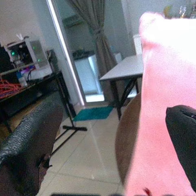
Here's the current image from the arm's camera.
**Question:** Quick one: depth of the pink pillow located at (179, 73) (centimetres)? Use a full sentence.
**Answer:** In this image, the depth of the pink pillow located at (179, 73) is roughly 20.4 centimetres.

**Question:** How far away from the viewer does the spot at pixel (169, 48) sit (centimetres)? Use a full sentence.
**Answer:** The distance between the lens and the spot at pixel (169, 48) is 22.3 centimetres.

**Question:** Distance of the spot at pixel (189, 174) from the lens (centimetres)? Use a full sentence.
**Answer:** In camera coordinates, the spot at pixel (189, 174) has a depth of 7.7 centimetres.

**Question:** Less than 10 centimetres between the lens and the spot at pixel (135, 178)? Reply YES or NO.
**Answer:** NO

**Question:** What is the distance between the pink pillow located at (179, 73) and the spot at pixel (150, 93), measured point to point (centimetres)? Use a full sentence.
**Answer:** The straight-line distance between the pink pillow located at (179, 73) and the spot at pixel (150, 93) is 4.4 centimetres.

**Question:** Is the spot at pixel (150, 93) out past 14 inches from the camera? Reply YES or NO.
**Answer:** NO

